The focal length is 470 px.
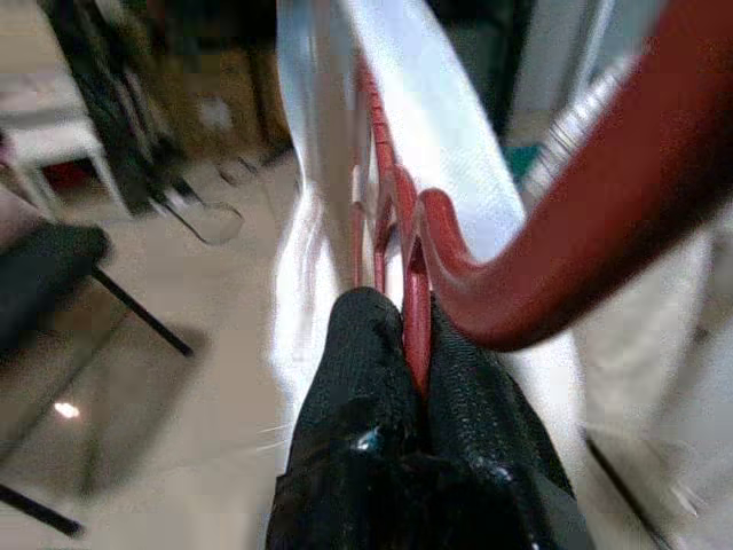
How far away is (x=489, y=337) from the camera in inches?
2.39

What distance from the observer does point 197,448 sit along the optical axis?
0.893 metres

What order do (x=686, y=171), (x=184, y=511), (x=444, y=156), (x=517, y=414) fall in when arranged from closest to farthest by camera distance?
(x=686, y=171) < (x=517, y=414) < (x=444, y=156) < (x=184, y=511)

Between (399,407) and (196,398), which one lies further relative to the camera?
(196,398)

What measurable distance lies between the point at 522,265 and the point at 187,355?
43.51 inches

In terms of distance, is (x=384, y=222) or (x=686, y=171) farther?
(x=384, y=222)

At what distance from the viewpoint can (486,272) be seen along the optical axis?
0.062 meters

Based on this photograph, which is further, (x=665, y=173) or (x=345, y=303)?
(x=345, y=303)

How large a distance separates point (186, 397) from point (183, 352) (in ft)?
0.391

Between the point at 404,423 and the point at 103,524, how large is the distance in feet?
3.248

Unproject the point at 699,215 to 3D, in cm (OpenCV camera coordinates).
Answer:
(3.1, -0.5, 4.4)

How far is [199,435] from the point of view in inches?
35.86

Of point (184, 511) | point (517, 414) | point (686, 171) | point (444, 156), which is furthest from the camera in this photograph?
point (184, 511)

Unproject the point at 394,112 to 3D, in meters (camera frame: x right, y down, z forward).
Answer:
(0.007, -0.039, 0.115)

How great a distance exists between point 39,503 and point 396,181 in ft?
3.474

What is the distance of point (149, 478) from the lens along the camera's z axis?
862mm

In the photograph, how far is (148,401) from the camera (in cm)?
97.2

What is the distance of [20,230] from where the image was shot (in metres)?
0.875

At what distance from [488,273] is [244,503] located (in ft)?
2.961

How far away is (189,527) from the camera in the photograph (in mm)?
808

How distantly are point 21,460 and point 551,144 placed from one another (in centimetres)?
108.6

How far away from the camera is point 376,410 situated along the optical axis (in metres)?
0.061

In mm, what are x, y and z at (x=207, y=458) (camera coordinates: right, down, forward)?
(-303, 360, 879)
